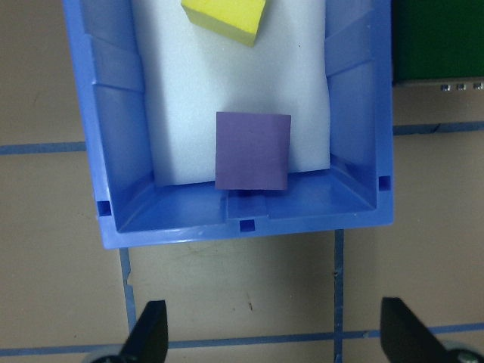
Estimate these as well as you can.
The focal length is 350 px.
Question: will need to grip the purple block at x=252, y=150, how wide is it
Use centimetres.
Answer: 5.7 cm

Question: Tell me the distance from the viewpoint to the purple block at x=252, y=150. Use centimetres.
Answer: 27.8 cm

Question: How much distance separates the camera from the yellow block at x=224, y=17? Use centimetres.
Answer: 26.1 cm

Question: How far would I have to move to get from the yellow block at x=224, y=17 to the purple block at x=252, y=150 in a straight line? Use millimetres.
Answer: 102 mm

